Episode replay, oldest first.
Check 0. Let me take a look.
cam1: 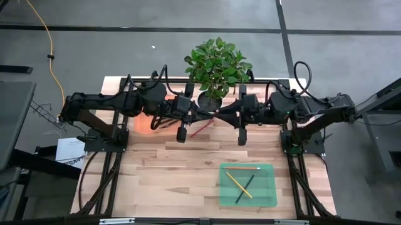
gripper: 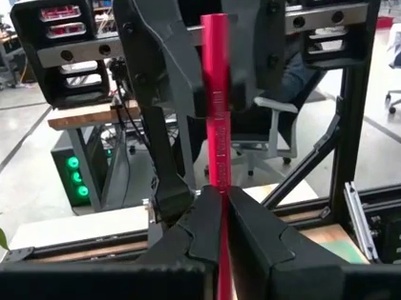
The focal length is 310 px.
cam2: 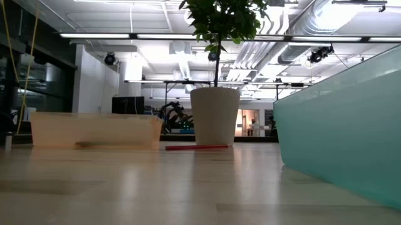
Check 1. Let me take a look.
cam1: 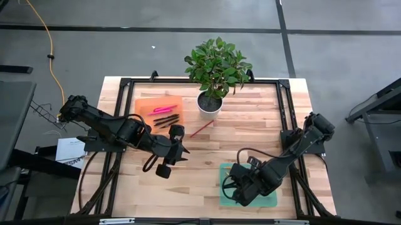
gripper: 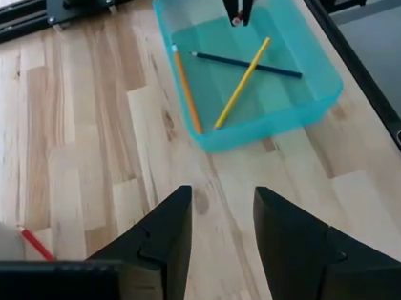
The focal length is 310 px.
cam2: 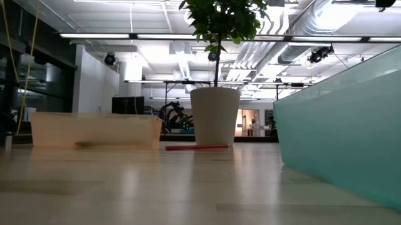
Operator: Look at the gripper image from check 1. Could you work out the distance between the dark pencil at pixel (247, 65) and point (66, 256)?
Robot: Somewhere around 0.36m.
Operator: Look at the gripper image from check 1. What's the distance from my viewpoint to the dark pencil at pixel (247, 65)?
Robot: That's 0.46m.
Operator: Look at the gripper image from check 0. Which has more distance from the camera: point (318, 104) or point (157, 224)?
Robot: Point (318, 104) is the more distant one.
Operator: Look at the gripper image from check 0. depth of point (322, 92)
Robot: The depth is 3.85m.
